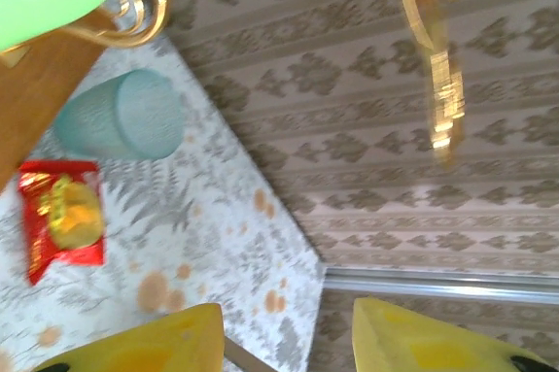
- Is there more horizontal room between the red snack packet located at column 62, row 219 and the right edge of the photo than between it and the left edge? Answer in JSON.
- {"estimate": "yes"}
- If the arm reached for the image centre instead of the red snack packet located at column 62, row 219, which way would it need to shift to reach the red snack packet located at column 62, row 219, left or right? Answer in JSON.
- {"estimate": "left"}
